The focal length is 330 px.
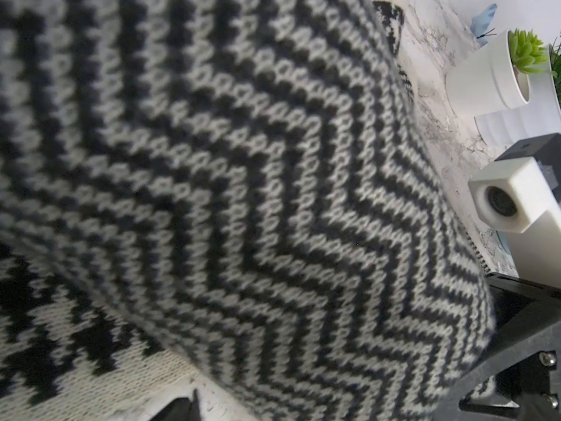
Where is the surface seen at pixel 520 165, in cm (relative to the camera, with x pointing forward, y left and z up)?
(12.2, -10.2, 1.8)

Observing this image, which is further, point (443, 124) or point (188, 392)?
point (443, 124)

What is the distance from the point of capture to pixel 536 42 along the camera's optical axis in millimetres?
360

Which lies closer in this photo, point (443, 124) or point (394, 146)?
point (394, 146)

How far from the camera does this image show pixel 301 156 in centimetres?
7.2

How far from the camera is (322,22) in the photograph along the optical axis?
0.066 meters

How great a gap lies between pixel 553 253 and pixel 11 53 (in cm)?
18.8

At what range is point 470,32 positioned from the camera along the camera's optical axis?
54.2cm

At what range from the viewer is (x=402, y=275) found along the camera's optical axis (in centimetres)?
8.2

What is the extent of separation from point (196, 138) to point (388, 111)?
43 millimetres

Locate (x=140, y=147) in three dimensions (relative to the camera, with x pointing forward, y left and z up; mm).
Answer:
(69, 25, 11)

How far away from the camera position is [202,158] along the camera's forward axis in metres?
0.070

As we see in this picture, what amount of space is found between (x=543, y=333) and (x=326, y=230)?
11.3 cm

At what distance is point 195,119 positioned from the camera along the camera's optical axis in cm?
6.8

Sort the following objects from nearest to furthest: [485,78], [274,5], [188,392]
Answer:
1. [274,5]
2. [188,392]
3. [485,78]

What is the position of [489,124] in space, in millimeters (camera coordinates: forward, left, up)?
(453, -320, 124)

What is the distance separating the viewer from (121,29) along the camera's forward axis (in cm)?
6.3

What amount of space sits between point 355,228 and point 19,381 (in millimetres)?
132

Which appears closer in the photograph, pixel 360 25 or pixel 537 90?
pixel 360 25

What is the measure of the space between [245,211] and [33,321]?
0.360ft

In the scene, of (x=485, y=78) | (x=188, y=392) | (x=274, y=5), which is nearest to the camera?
(x=274, y=5)

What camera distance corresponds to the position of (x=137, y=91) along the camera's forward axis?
0.066m
